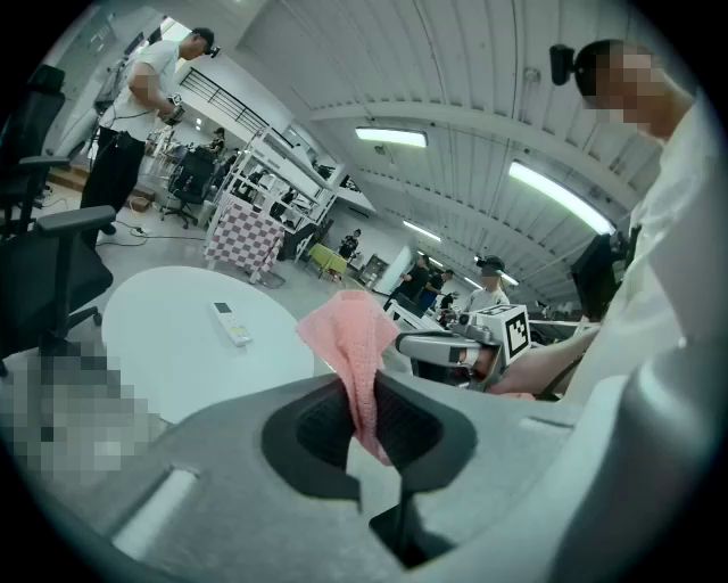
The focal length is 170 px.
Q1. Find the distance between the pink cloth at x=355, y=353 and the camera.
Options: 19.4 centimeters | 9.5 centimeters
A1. 9.5 centimeters

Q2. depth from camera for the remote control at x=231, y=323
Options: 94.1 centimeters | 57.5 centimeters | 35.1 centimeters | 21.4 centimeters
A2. 35.1 centimeters

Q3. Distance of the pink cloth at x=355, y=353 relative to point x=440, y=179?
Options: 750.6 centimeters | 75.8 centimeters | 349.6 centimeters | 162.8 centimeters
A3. 349.6 centimeters

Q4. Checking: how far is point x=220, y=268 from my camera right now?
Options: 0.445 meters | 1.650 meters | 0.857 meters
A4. 1.650 meters

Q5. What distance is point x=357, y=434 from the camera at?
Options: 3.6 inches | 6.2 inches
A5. 3.6 inches

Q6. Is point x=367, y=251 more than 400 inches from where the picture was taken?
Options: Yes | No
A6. No

